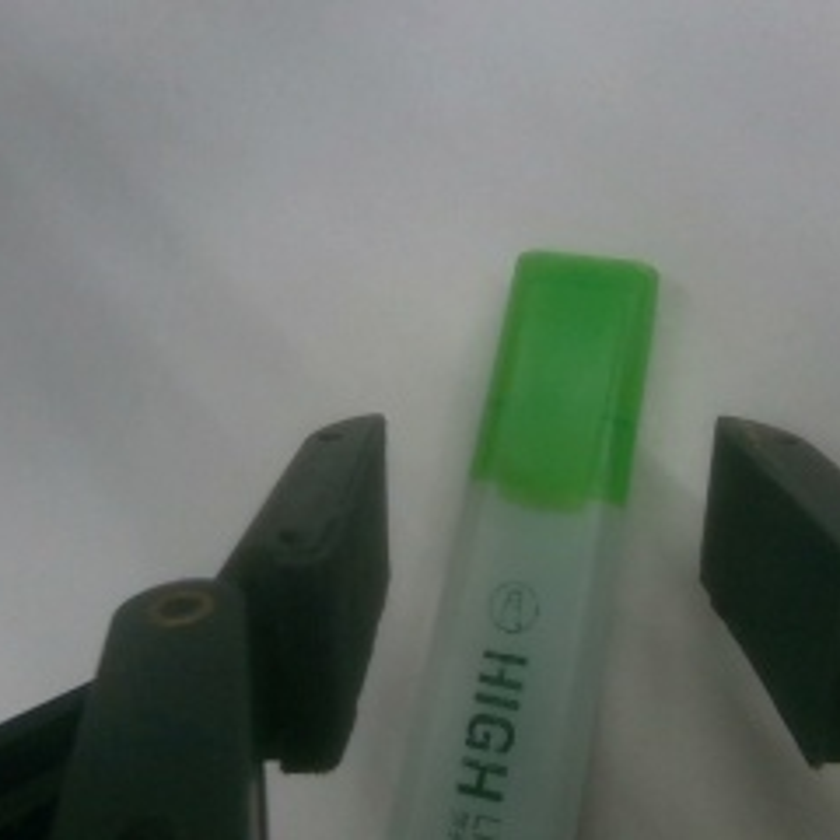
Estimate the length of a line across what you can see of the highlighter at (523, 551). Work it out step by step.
Physical span ≈ 2.2 cm
Edges: (461, 539), (615, 570)
Span in the image = √((615 - 461)² + (570 - 539)²) = 157 px
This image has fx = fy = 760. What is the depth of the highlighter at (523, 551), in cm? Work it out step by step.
Distance = focal length · physical span / span in the image = 760 · 2.2 / 157 = 10.6 cm
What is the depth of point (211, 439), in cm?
13.3
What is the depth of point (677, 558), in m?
0.116
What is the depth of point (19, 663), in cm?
12.6
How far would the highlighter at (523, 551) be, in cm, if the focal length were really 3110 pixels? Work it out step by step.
Distance = focal length · physical span / span in the image = 3110 · 2.2 / 157 = 43.6 cm
